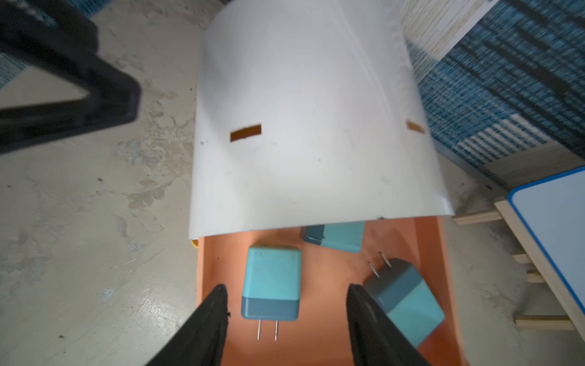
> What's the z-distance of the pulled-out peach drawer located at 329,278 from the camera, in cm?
The pulled-out peach drawer located at 329,278 sits about 17.5 cm away.
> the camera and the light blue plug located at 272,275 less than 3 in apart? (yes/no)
no
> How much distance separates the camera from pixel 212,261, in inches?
Pixel 212,261 sits about 6.0 in away.
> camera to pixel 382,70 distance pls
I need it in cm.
Somewhere near 14.6 cm.
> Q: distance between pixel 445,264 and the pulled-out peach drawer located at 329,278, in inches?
Just about 3.6 in.
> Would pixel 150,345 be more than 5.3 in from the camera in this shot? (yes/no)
yes
